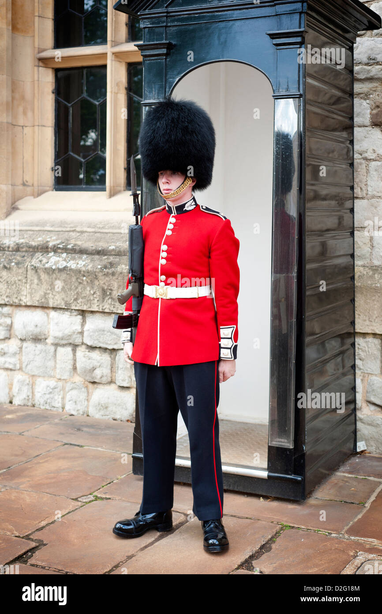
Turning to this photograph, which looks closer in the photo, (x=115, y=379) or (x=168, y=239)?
(x=168, y=239)

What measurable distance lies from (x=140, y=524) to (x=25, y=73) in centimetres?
353

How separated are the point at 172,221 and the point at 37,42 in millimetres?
2976

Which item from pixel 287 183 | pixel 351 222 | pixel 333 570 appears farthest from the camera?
pixel 351 222

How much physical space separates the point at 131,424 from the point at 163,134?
2.28 m

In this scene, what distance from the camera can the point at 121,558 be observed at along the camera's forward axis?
2553mm

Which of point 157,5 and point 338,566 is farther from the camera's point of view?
point 157,5

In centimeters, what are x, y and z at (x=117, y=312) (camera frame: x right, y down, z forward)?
(-45, 4, 434)

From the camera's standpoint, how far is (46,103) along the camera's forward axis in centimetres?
506

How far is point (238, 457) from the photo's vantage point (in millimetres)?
3428

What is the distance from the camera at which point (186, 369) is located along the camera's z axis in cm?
260

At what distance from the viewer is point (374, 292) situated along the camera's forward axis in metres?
3.72

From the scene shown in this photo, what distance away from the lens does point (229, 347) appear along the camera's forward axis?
8.39 feet

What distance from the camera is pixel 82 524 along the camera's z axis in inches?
113

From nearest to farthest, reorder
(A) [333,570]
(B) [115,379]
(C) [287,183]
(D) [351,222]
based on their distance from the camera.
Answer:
1. (A) [333,570]
2. (C) [287,183]
3. (D) [351,222]
4. (B) [115,379]

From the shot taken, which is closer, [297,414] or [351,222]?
[297,414]

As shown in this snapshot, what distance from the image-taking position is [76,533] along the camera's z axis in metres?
2.79

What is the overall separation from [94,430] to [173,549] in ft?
5.64

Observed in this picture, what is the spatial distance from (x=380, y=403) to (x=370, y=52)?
1849 mm

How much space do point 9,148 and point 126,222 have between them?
1.13 meters

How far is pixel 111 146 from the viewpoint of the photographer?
4.76 metres

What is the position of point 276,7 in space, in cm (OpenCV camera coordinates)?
(36, -126, 298)

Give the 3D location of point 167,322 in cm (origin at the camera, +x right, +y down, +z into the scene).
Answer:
(-9, 6, 262)
